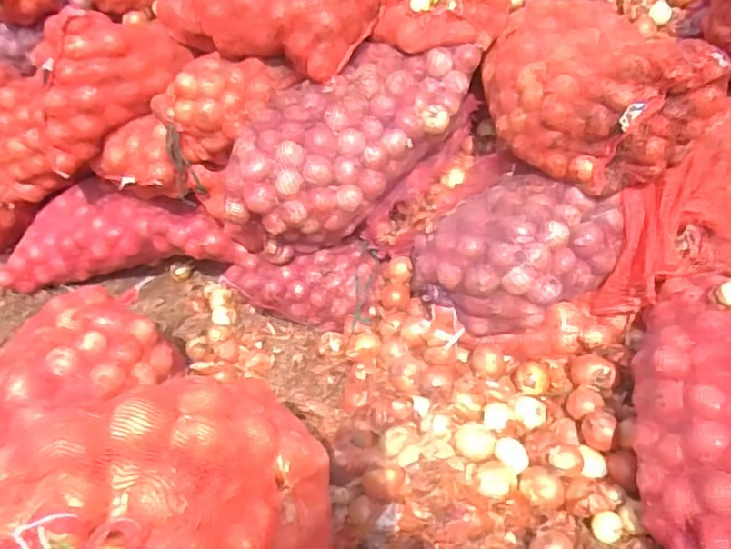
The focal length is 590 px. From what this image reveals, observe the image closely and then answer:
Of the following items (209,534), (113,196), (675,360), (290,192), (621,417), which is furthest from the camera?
(113,196)

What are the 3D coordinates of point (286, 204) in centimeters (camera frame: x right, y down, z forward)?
(-17.3, -15.5, 130.1)

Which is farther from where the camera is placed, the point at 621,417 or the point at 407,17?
the point at 407,17

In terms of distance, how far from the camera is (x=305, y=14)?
1.300m

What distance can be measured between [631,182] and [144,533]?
1.117 meters

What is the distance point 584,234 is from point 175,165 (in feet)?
3.213

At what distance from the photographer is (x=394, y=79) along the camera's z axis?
141.2cm

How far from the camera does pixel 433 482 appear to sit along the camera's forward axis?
1.124m

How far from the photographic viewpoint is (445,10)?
1.425 m

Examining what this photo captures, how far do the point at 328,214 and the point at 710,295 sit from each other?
2.583ft

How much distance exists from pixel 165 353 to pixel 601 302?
95.5cm

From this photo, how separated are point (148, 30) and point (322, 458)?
4.017ft

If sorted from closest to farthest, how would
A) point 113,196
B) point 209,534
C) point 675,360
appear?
point 209,534
point 675,360
point 113,196

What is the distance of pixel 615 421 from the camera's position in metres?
1.124

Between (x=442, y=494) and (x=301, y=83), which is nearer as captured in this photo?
(x=442, y=494)

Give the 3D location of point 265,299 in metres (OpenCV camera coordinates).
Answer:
(-0.257, 0.064, 1.506)

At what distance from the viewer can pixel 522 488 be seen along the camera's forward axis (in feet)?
3.581

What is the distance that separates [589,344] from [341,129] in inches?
28.32

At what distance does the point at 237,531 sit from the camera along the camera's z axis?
22.58 inches

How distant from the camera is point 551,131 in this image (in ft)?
4.151

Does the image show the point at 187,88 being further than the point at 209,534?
Yes

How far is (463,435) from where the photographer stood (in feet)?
3.852

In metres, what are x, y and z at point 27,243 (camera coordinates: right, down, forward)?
(-0.991, -0.092, 1.731)
